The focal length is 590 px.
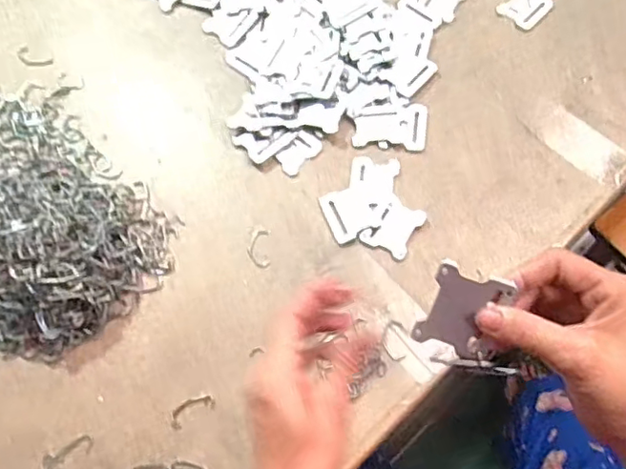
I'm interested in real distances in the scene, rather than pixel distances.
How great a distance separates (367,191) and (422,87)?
132 mm

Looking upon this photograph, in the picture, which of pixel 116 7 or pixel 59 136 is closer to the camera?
pixel 59 136

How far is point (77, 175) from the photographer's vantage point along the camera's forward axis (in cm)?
56.3

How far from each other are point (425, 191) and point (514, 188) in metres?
0.084

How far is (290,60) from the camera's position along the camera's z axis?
0.602m

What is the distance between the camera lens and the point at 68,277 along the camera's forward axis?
49.9 cm

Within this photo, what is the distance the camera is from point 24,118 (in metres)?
0.621

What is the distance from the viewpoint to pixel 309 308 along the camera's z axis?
1.187ft

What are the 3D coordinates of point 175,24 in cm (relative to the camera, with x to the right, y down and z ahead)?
(-14.4, -22.8, 65.8)

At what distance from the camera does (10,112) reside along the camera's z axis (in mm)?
627

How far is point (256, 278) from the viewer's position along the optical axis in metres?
0.522

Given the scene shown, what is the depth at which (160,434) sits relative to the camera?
480 mm

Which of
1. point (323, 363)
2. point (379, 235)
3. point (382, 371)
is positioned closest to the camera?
point (323, 363)

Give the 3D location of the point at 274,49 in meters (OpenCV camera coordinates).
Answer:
(-0.036, -0.193, 0.616)

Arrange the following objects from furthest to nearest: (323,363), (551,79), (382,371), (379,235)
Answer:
(551,79) > (379,235) > (382,371) > (323,363)

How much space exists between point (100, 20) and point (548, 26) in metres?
0.486

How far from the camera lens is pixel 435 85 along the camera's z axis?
1.908ft

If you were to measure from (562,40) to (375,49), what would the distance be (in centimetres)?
20.3

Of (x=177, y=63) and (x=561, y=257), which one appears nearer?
(x=561, y=257)

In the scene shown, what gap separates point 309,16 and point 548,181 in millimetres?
309

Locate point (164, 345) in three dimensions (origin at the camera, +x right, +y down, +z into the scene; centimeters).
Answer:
(-11.8, 9.2, 50.9)

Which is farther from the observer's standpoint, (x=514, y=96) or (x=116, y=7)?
(x=116, y=7)

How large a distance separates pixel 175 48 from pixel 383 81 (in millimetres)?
226
